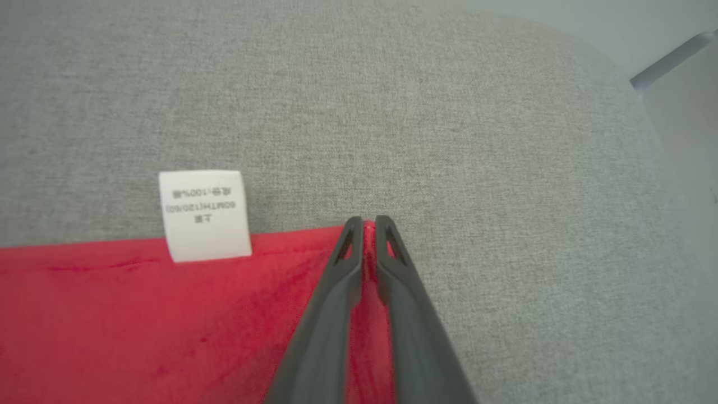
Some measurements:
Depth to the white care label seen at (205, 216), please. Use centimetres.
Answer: 9.2
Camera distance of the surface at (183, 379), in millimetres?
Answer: 90
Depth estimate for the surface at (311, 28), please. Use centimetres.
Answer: 16.0
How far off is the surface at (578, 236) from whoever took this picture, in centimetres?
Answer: 14.7
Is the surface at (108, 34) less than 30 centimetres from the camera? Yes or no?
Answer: Yes
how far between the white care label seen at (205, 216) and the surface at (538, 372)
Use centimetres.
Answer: 15.2
